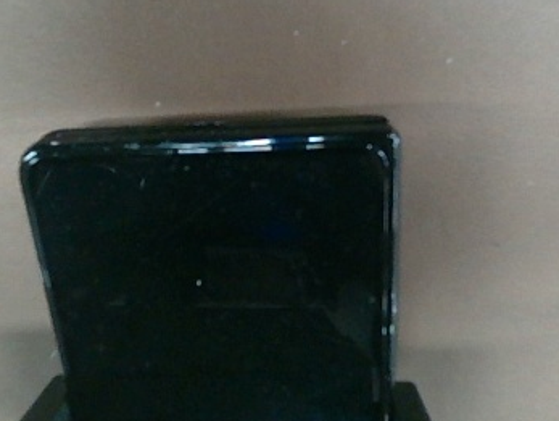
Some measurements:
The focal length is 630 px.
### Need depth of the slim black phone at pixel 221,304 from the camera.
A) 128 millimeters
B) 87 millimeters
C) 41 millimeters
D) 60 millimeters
A

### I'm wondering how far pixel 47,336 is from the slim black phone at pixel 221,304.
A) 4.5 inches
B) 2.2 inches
B

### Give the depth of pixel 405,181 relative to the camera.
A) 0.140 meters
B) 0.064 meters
A

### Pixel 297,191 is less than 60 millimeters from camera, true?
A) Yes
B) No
B

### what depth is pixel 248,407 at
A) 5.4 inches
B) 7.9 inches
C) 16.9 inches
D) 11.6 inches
A

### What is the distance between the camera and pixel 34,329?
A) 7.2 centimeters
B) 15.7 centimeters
B

